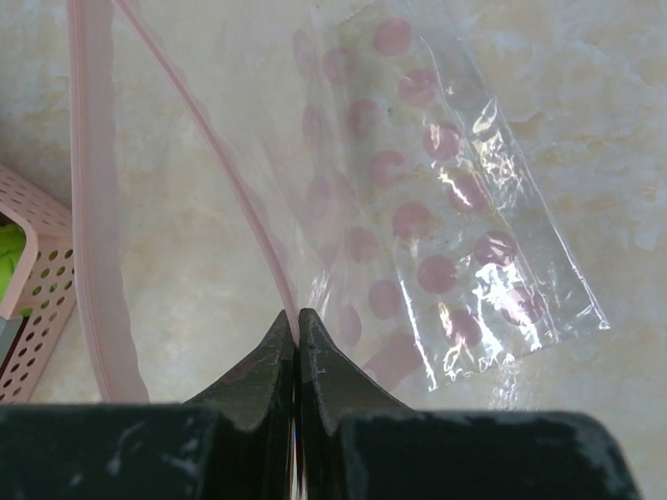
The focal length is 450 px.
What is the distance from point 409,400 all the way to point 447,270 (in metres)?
0.094

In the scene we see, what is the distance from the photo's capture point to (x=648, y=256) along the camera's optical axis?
28.4cm

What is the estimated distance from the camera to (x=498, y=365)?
30.2cm

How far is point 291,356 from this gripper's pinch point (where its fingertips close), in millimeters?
47

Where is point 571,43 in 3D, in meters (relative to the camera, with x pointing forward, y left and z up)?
(0.289, -0.150, 0.130)

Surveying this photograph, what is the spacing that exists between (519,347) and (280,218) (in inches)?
7.31

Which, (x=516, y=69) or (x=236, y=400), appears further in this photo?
(x=516, y=69)

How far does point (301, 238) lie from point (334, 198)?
0.037 metres

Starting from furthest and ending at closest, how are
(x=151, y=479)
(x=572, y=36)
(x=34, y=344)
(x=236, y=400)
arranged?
(x=34, y=344)
(x=572, y=36)
(x=236, y=400)
(x=151, y=479)

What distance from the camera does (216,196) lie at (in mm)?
338

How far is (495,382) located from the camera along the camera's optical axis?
0.303m

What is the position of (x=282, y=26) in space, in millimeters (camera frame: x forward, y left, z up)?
(326, 37, 163)

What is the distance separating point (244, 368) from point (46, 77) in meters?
0.392

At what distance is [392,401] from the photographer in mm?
77

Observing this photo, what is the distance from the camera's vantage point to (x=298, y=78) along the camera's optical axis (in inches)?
12.82

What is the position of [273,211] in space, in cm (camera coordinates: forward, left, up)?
(33.3, 4.5, 2.8)

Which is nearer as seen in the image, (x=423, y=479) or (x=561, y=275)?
(x=423, y=479)

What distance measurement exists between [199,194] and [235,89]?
0.275 ft

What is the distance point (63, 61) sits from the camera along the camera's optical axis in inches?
14.23

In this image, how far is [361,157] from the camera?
0.317m

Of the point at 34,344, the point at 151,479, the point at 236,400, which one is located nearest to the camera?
the point at 151,479

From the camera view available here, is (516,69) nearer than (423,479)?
No

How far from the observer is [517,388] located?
300mm

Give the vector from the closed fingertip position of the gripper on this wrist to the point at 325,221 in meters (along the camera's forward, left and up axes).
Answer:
(0.176, -0.006, 0.042)

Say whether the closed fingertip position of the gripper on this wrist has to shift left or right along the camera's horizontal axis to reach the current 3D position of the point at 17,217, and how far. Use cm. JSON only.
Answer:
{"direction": "left", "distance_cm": 19.1}

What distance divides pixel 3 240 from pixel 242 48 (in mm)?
224

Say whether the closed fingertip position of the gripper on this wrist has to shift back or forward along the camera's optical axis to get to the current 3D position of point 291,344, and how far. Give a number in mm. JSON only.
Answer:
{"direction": "back", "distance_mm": 40}
